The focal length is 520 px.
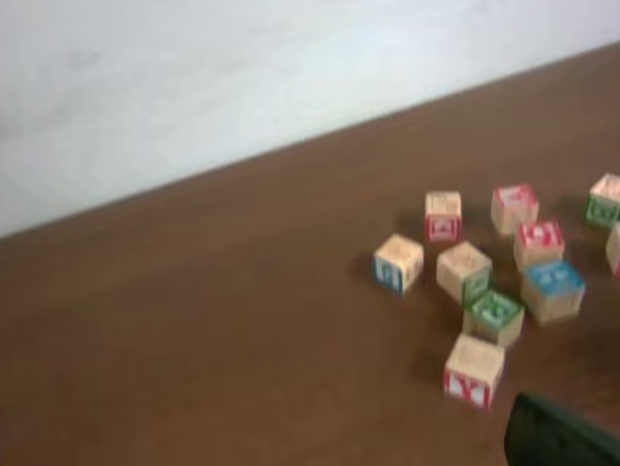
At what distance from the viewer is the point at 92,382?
422 mm

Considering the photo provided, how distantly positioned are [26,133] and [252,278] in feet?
0.988

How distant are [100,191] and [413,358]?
1.368 ft

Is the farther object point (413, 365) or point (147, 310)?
point (147, 310)

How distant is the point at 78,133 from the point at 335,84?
303 mm

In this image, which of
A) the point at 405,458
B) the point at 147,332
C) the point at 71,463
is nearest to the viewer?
the point at 405,458

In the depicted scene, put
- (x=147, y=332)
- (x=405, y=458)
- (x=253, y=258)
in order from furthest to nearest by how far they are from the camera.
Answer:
(x=253, y=258), (x=147, y=332), (x=405, y=458)

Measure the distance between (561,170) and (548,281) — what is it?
19.0cm

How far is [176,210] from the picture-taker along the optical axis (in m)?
0.590

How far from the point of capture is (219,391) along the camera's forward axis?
402mm

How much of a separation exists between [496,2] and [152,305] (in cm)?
51.8

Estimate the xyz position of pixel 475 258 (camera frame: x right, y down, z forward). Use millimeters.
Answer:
(130, 21, 428)

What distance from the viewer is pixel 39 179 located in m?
0.578

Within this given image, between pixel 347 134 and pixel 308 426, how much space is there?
39.1 cm

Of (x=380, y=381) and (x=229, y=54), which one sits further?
(x=229, y=54)

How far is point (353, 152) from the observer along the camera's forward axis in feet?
2.054

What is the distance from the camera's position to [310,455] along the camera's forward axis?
354 mm

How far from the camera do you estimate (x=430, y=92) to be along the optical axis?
26.81 inches

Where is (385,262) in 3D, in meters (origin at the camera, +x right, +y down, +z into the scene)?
(0.061, 0.024, 0.442)

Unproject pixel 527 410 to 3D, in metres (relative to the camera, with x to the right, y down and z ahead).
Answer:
(0.037, 0.030, 0.093)

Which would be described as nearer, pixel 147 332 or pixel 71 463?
pixel 71 463

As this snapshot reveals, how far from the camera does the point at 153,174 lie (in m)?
0.623

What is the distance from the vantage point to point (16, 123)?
53.4 centimetres
